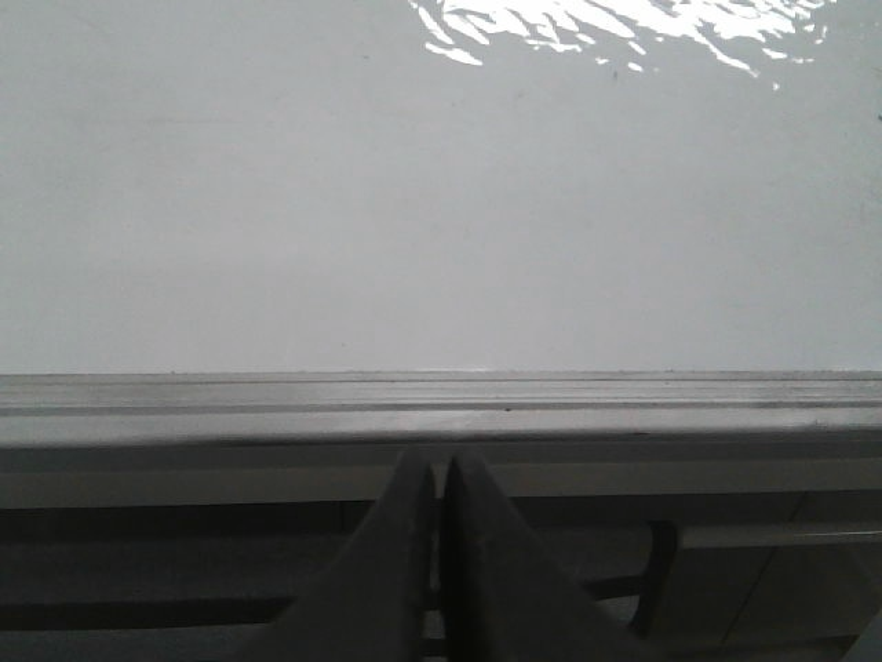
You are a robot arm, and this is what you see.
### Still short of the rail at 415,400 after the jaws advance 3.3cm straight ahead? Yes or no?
yes

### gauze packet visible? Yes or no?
no

